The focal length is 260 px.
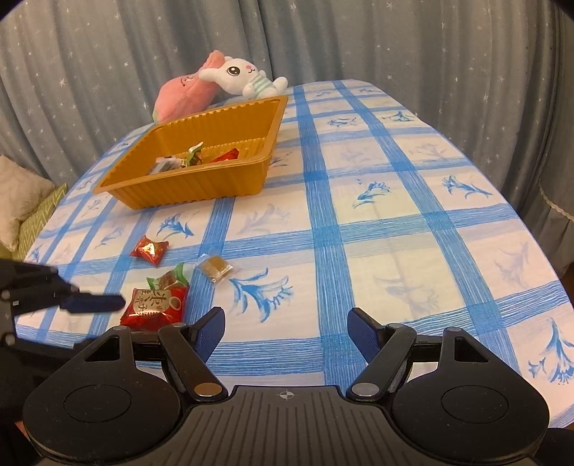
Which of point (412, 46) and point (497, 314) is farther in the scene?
point (412, 46)

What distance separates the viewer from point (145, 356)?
75mm

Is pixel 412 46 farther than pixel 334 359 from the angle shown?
Yes

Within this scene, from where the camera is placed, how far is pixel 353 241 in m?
0.240

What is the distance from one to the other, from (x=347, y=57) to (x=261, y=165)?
2.265 ft

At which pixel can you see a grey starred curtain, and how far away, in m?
(395, 43), 0.612 m

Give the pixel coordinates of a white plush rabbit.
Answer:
[244, 77]

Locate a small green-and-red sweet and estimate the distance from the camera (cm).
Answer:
(169, 277), 22.7 cm

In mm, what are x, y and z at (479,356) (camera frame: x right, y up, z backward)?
(60, -34, -62)

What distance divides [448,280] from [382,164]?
18.9 cm

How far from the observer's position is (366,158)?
0.338 meters

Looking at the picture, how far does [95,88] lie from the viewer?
0.655 meters

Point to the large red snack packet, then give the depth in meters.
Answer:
(156, 304), 0.194 meters

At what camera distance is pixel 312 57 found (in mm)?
650

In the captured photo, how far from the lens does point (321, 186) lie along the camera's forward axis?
0.309 metres

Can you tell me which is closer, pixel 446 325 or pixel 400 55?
pixel 446 325

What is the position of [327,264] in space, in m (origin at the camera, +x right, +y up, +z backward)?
(0.035, -0.014, -0.227)

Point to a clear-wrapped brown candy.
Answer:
(213,269)

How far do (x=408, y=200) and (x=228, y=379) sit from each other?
0.243 m

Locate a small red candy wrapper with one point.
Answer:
[148,250]

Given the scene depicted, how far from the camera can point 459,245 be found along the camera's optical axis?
211mm

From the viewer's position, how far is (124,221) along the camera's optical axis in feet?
1.129

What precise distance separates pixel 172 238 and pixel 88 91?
90.3cm
